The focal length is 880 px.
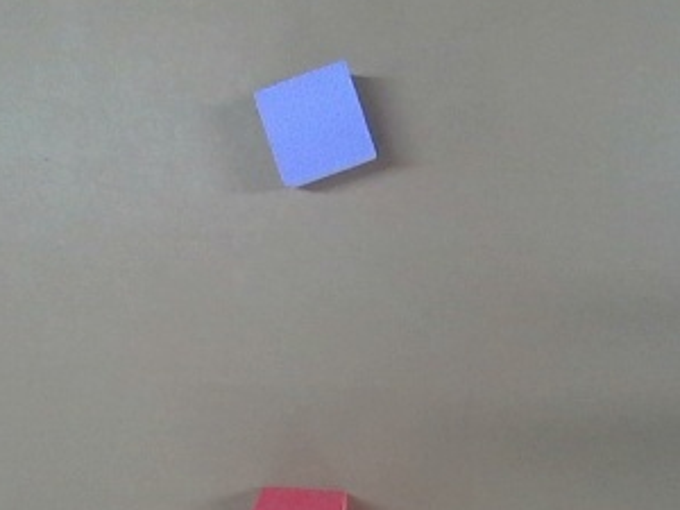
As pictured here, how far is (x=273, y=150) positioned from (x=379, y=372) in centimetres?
17.3

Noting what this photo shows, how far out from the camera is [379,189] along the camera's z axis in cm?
60.3

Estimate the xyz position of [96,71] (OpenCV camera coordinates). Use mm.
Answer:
(-167, -125, 605)

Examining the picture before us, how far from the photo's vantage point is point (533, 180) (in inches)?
23.59

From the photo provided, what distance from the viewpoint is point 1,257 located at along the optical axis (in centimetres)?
61.5

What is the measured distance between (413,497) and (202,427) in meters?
0.158

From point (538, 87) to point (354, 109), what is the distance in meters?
0.136

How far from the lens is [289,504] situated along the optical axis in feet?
1.943

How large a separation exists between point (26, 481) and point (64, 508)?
0.112 ft

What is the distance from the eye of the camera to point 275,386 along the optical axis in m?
0.615

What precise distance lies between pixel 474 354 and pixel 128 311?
0.244m

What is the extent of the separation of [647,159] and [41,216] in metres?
0.416

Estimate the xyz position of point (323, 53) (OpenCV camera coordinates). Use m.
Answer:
(-0.012, -0.135, 0.599)

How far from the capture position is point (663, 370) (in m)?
0.604

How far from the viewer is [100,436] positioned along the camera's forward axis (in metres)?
0.621

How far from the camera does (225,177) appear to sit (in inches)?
23.89

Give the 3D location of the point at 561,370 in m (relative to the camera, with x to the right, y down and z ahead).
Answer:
(0.153, 0.080, 0.607)

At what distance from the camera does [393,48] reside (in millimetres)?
597
